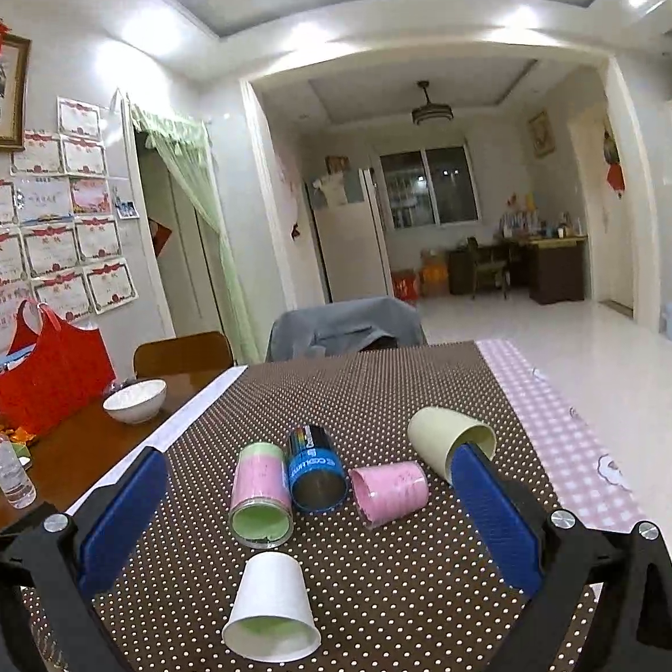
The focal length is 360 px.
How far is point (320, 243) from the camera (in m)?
3.944
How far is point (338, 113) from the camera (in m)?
3.769
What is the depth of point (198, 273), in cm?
250.9
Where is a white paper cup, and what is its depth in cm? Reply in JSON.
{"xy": [272, 607], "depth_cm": 20.5}
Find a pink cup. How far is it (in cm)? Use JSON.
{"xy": [390, 492], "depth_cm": 32.5}
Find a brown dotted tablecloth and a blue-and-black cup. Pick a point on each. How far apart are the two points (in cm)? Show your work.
Brown dotted tablecloth: pixel (394, 394), depth ≈ 63.6 cm
Blue-and-black cup: pixel (314, 472), depth ≈ 37.7 cm
Difference across the image ≈ 16.0 cm
Depth difference = 63.6 − 37.7 = 25.9 cm
Distance = √(difference across the image² + depth difference²) = √(16.0² + 25.9²) = 30.4 cm
